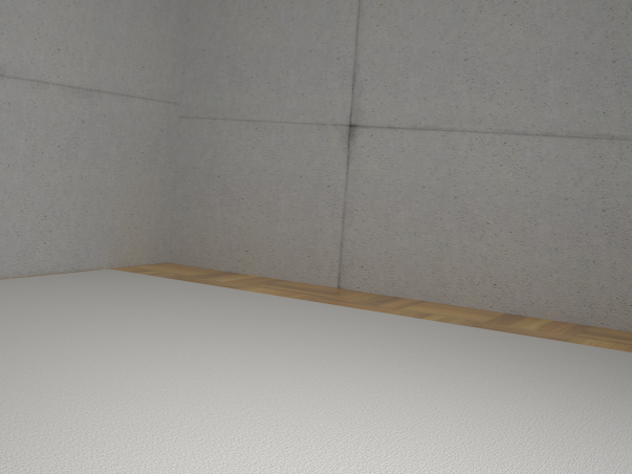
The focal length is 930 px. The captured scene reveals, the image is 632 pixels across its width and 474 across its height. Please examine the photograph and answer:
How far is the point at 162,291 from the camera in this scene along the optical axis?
5.46 m

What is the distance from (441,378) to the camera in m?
3.81

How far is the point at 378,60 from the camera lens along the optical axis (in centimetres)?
609

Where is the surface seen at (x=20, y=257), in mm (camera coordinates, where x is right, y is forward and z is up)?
(-1777, 5504, -126)

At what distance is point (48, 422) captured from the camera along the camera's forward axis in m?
2.72

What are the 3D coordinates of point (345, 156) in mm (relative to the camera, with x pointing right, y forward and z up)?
(196, 6228, 539)

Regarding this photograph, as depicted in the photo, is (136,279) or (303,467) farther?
(136,279)

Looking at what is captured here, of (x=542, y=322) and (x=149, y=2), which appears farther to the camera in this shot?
(x=149, y=2)

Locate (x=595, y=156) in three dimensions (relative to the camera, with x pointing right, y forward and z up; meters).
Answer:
(1.63, 5.53, 0.47)

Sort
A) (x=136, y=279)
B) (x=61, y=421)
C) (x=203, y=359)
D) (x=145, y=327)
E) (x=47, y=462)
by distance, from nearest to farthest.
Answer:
(x=47, y=462) < (x=61, y=421) < (x=203, y=359) < (x=145, y=327) < (x=136, y=279)

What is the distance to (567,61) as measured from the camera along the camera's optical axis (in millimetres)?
5567

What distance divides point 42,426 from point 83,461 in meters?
0.32

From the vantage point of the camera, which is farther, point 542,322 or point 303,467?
point 542,322

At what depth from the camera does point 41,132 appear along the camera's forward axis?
218 inches

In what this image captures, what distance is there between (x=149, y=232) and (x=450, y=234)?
7.09 ft

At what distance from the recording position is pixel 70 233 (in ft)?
19.3

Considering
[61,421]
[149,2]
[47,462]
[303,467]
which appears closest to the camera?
[47,462]

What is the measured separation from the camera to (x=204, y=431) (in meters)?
2.78

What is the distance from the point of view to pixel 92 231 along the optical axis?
19.9 ft

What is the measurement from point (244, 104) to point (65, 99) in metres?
1.38

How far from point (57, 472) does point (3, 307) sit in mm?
2326

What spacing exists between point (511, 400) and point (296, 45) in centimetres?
351

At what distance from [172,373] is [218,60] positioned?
12.0 feet
